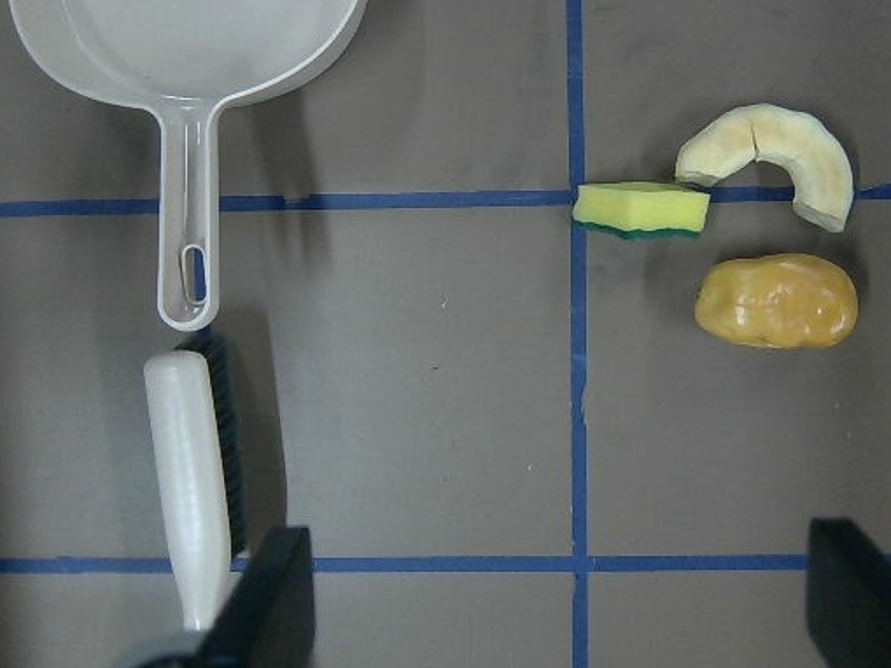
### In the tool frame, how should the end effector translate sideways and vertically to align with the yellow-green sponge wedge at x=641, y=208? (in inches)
right by 2.7in, up by 1.9in

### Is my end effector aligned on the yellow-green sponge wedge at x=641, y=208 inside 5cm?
no

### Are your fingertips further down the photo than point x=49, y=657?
no

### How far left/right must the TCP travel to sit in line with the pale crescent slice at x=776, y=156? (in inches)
right by 6.1in

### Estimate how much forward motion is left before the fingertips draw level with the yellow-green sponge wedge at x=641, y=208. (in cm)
32.1cm

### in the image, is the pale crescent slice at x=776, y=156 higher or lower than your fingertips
higher

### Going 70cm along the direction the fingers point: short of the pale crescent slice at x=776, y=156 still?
no

